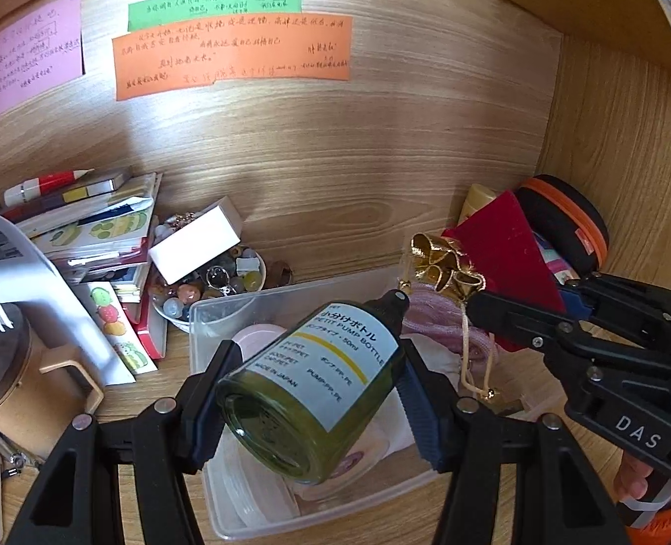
Estimate how far from the lens the spot at pixel (569,219) is. Answer in m.
0.28 meters
Looking at this photo, what's the depth of the spot at pixel (222,204), in m?
0.22 meters
How far away does the spot at pixel (180,299) sit from the point where this was shot, in m?
0.22 meters
camera to the spot at pixel (358,330) distance pls
Answer in m.
0.09 meters
Which of the two, the spot at pixel (199,63) or the spot at pixel (343,143), is further from the camera?
The spot at pixel (343,143)
Roughly how far is the spot at pixel (358,330) from the spot at pixel (222,204) in the actual scene, in m?
0.18 meters
Find the depth of the spot at pixel (413,42). Answer in m.
0.23 meters
Measure the spot at pixel (413,42) to the spot at pixel (180,299), straight line. Answer in m.
0.32 meters
